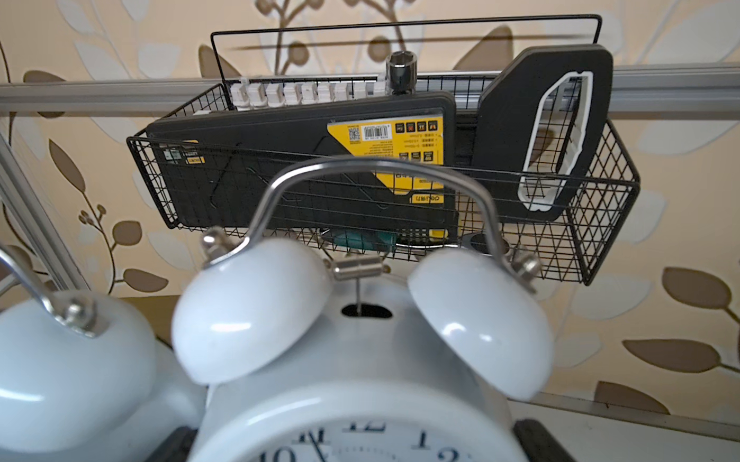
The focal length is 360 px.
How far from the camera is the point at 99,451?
78mm

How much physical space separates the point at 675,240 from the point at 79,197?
33.29 inches

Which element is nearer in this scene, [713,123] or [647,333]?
[713,123]

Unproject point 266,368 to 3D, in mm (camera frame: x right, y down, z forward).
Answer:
(-23, 28, 75)

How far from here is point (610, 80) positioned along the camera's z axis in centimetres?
24.4

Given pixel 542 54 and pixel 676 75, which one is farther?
pixel 676 75

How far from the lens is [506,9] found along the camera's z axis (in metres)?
0.34

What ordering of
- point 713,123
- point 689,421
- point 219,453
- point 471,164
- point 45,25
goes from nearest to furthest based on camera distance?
point 219,453 → point 471,164 → point 713,123 → point 45,25 → point 689,421

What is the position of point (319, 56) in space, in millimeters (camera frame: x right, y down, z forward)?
(-56, -176, 391)

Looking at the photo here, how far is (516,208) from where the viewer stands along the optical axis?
303mm

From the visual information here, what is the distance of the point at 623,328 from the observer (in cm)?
46.4

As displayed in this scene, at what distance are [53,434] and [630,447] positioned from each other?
600 millimetres

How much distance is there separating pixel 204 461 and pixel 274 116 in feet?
0.76

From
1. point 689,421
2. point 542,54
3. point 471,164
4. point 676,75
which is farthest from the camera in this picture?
point 689,421

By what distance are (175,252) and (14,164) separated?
0.30 metres

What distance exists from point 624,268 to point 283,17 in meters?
0.46

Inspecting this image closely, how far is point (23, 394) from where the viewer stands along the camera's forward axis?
0.07 metres

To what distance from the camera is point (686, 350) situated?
1.505 ft

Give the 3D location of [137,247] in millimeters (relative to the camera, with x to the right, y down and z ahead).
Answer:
(-414, 28, 609)

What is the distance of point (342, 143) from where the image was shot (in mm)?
253

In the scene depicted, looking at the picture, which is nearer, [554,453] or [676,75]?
[554,453]

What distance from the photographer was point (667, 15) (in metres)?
0.32

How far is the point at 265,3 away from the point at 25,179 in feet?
1.80
